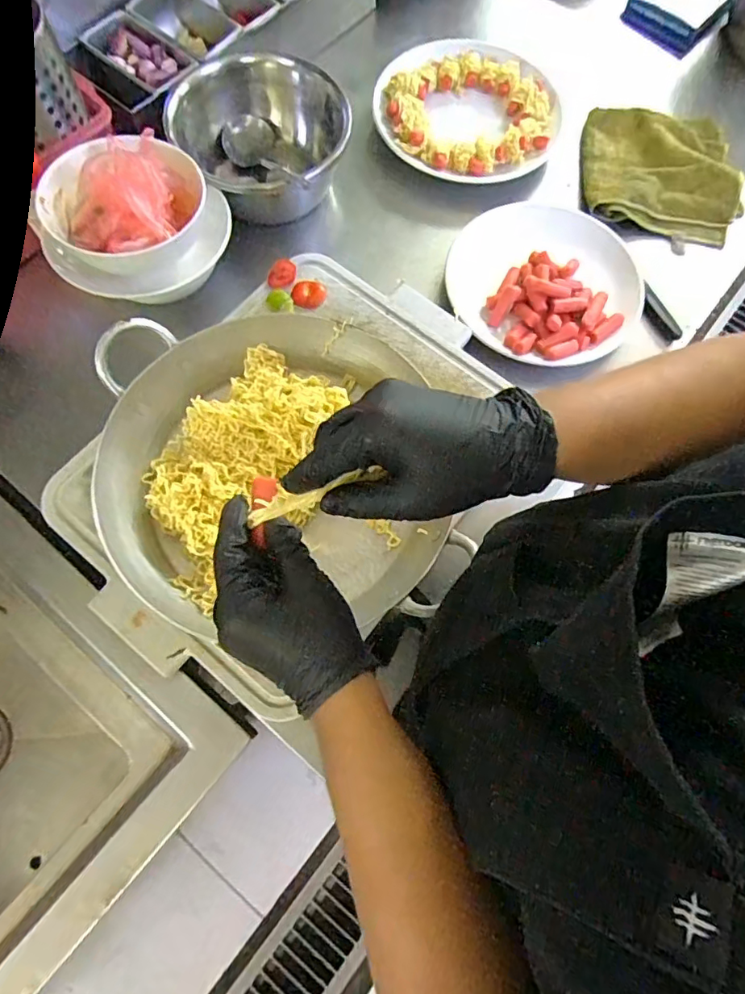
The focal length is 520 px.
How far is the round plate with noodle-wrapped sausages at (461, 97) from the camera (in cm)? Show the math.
Edge pixels: (372, 111), (561, 111)
Actual span ≈ 26.0 cm
Span in the image = 561 - 372 = 189 px
Distance from the camera = focal length × actual span / span in the image = 520 × 26.0 / 189 = 71.5 cm
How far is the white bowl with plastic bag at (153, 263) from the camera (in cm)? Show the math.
Edge pixels: (29, 221), (231, 221)
Actual span ≈ 21.3 cm
Span in the image = 231 - 29 = 202 px
Distance from the camera = focal length × actual span / span in the image = 520 × 21.3 / 202 = 54.8 cm
